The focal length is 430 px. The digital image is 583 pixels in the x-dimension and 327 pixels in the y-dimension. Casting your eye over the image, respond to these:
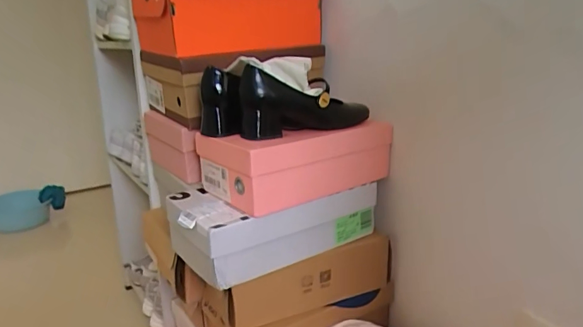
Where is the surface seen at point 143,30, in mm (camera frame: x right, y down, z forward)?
(-290, -261, 846)

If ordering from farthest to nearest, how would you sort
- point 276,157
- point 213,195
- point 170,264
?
point 170,264 → point 213,195 → point 276,157

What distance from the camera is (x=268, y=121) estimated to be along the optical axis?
70.1cm

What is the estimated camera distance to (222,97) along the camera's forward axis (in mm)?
683

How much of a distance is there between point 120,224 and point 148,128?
627mm

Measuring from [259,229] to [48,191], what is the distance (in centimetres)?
194.9

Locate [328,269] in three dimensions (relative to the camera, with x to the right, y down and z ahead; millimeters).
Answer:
(63, 179, 730)

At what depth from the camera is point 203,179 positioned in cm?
72.7

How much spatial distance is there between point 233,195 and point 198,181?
13.4cm

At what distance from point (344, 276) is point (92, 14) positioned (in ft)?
3.39

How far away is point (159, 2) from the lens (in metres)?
0.72

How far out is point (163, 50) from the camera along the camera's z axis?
2.568 ft

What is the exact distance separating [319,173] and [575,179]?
438mm

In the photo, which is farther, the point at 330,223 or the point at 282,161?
the point at 330,223

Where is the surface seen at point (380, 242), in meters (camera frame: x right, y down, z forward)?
(0.162, 0.144, 0.779)

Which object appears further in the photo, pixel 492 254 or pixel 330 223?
pixel 492 254

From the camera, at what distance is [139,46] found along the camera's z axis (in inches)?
34.76

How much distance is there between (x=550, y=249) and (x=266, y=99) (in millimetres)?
568

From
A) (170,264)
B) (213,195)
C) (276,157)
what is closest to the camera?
(276,157)

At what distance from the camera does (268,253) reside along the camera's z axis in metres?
0.64

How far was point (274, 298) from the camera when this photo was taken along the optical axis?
0.68 metres

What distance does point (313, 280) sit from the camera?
719mm

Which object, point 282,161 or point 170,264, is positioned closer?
point 282,161
